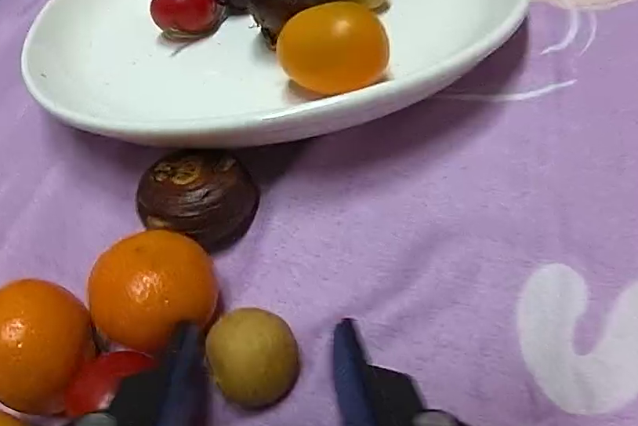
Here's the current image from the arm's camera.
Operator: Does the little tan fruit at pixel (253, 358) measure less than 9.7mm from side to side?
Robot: Nope
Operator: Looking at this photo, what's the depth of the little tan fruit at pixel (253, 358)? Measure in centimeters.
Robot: Roughly 11.3cm from the viewpoint.
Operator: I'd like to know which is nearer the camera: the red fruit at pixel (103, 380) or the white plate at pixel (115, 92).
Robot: That would be the red fruit.
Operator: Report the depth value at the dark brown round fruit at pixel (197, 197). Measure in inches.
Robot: I'd estimate 5.8in.
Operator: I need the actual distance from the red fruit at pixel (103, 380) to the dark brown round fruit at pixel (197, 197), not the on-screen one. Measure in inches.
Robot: Around 2.5in, point to point.
